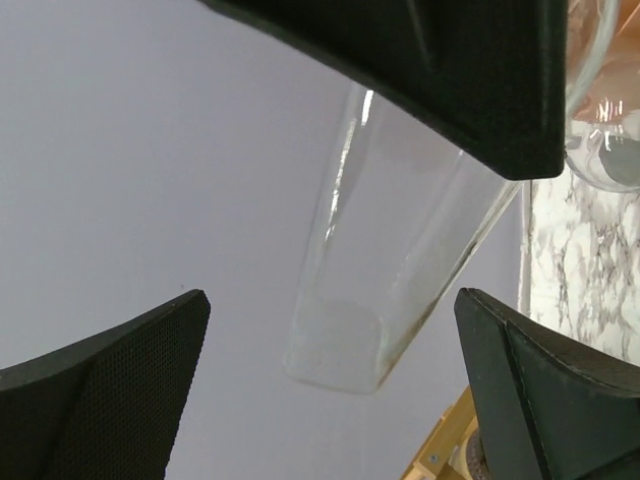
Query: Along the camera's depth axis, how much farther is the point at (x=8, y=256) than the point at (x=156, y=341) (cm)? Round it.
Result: 50 centimeters.
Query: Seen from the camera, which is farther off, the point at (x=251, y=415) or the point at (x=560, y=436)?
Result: The point at (x=251, y=415).
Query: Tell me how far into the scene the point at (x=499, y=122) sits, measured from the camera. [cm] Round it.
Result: 8 centimeters.
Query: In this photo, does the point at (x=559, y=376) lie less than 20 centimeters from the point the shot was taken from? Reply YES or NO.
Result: YES.
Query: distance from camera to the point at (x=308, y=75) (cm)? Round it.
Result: 65 centimeters.
